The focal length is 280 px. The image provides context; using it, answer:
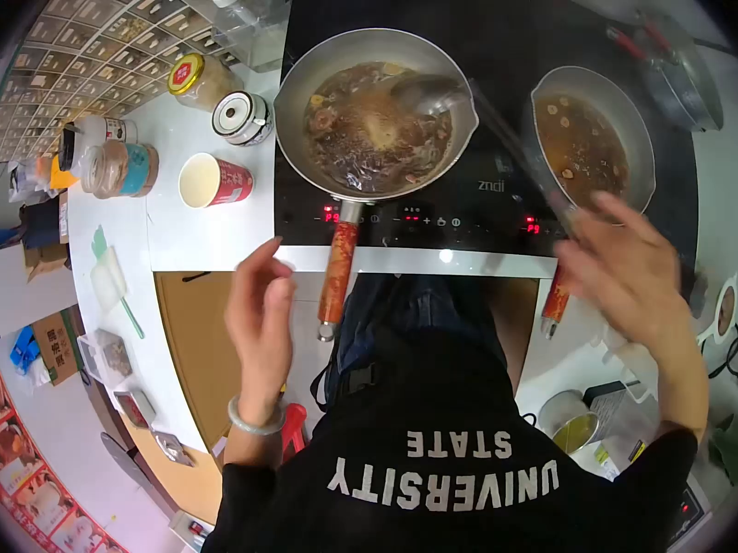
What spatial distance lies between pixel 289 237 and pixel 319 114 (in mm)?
183

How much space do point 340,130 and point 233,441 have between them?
0.422 meters

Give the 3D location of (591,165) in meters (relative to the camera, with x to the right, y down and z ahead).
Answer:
(0.332, -0.171, 0.301)

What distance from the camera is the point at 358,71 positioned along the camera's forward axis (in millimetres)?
314

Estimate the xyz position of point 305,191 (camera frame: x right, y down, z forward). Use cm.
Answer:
(-8.8, -12.0, 37.8)

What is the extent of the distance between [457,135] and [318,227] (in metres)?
0.228

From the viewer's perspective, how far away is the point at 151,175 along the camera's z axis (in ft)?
1.543

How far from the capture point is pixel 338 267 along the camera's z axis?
298mm

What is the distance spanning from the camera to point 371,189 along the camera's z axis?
351mm

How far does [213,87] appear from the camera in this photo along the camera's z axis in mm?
348

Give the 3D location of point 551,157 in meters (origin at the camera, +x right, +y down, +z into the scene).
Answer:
(0.259, -0.172, 0.316)

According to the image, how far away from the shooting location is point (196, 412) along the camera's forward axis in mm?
664

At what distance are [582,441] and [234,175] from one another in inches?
35.10

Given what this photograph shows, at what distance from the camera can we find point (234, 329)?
22.2 centimetres

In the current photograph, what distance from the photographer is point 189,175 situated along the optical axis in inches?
13.74

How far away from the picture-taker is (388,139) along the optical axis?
1.101 feet
